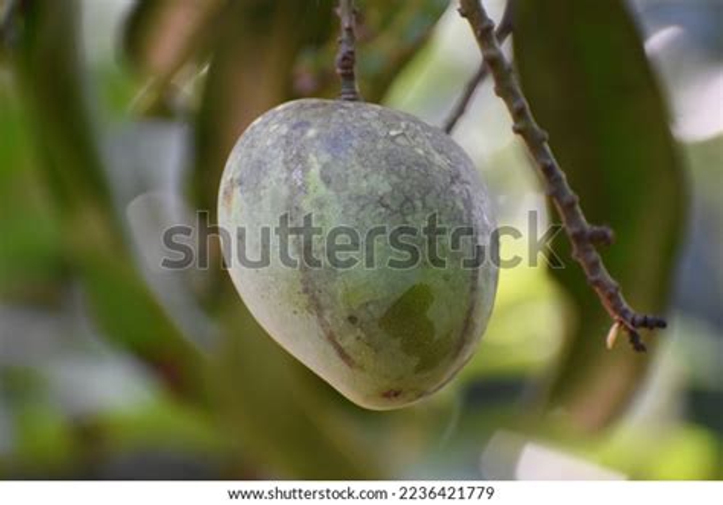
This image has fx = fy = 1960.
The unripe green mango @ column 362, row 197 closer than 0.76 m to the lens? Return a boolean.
true
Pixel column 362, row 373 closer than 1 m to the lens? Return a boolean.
true
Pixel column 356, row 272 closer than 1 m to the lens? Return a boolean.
true
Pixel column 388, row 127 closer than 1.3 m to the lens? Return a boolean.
true
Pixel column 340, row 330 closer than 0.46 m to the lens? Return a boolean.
false
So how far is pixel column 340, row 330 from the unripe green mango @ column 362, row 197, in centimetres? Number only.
4.0
